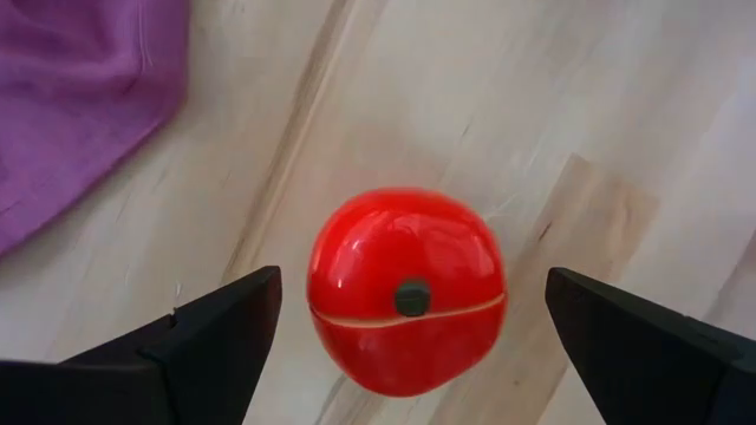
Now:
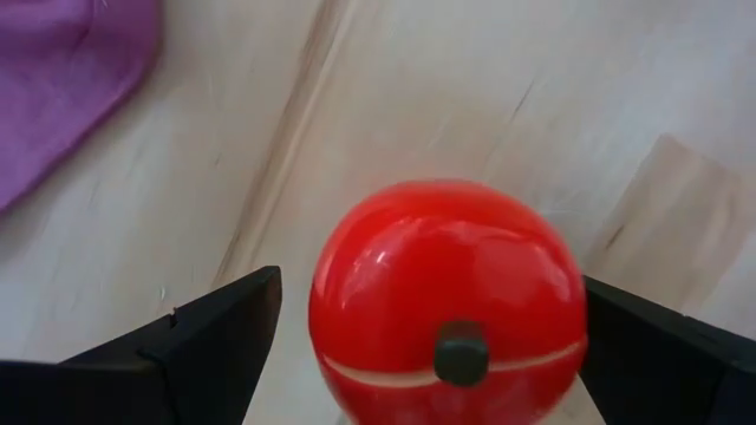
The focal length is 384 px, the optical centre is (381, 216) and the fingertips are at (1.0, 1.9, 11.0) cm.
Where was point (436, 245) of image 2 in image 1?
[397, 230]
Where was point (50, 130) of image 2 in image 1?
[93, 156]
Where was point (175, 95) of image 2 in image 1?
[194, 129]
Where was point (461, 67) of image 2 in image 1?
[418, 107]
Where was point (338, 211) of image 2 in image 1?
[324, 219]
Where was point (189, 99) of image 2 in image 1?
[205, 132]
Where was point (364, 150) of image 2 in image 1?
[344, 169]
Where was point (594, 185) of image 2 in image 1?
[525, 193]
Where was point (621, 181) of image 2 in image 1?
[546, 189]
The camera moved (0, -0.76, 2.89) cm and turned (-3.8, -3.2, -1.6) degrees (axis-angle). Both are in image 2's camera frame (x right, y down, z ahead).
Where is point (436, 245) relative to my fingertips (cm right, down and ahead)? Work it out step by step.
Same point in image 1: (397, 230)
Lens distortion: small
Without the rotation = (397, 230) rotated by (3.8, 3.2, 1.6) degrees = (419, 205)
Parallax in y = 205 - 245 = -40 px
Pixels from centre = 205 - 216 = -11 px
Depth = (focal length * move down - pixels from centre * move ahead) / parallax = (384 * (-0.76) - (-11) * 2.89) / (-40) = (-291.84 - (-31.79)) / (-40) = -260.05 / (-40) = 6.5 cm
Right of the camera = (x - centre x) * depth / focal length = (436 - 381) * 6.5 / 384 = 0.9 cm
Down from the camera = (y - centre y) * depth / focal length = (245 - 216) * 6.5 / 384 = 0.5 cm
Offset = (right, down, depth) - fingertips = (0.9, 0.5, 6.5) - (1.0, 1.9, 11.0) = (-0.1, -1.4, -4.5) cm
Would the fingertips close on that exact spot? no
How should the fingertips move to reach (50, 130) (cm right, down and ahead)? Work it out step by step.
Same point in image 1: (93, 156)
Lens distortion: small
Without the rotation = (93, 156) rotated by (3.8, 3.2, 1.6) degrees = (124, 125)
Parallax in x = 124 - 50 = 74 px
Pixels from centre = 124 - 381 = -257 px
Depth = (focal length * move right - pixels from centre * move ahead) / parallax = (384 * 0 - (-257) * 2.89) / 74 = (0 - (-742.73)) / 74 = 742.73 / 74 = 10.0 cm
Right of the camera ~ -8.8 cm
Down from the camera ~ -2.3 cm
Offset = (right, down, depth) - fingertips = (-8.8, -2.3, 10.0) - (1.0, 1.9, 11.0) = (-9.8, -4.2, -1.0) cm
Would the fingertips close on that exact spot? no
